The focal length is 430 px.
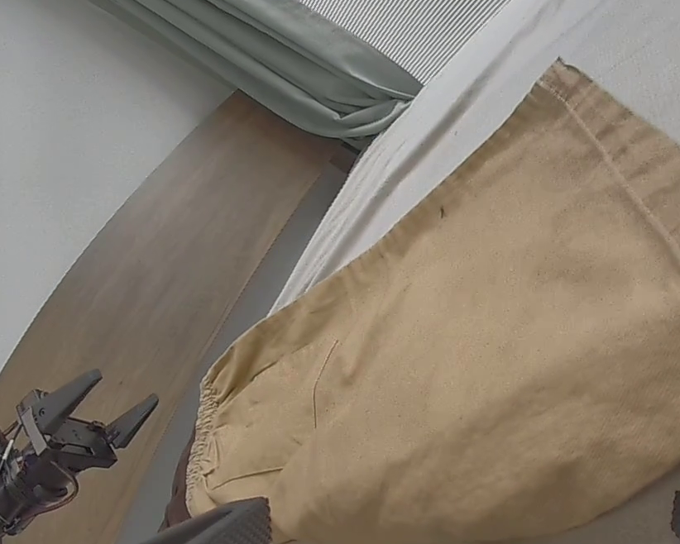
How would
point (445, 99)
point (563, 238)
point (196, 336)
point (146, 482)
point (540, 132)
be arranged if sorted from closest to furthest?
point (563, 238) < point (540, 132) < point (445, 99) < point (146, 482) < point (196, 336)

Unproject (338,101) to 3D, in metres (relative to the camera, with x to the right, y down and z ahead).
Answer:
(-0.020, -0.513, 1.272)

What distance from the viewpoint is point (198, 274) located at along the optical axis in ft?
3.659

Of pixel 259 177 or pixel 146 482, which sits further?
pixel 259 177

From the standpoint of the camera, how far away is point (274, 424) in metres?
0.322

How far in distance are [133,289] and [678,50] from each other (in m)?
1.124

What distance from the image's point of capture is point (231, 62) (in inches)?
50.43

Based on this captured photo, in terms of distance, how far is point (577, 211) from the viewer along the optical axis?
0.458 feet

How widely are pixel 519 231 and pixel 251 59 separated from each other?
1.295m

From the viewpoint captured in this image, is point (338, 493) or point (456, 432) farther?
point (338, 493)

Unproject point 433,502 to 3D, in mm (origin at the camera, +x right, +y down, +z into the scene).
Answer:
(24, 66, 110)

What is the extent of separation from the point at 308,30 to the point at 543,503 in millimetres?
1341

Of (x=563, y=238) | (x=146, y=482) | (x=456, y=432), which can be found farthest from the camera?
(x=146, y=482)

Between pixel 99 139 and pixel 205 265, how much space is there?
1.647 ft

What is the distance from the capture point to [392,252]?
1.097 feet

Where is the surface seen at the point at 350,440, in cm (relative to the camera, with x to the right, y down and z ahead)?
(0.2, 6.6, 16.4)

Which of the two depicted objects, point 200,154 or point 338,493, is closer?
point 338,493

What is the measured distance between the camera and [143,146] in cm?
122.4

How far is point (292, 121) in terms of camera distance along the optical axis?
133.2 centimetres

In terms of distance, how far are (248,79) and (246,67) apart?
0.151ft

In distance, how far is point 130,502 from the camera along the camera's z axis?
84.5 centimetres

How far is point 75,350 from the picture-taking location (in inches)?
37.18

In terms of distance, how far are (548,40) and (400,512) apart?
41.1cm
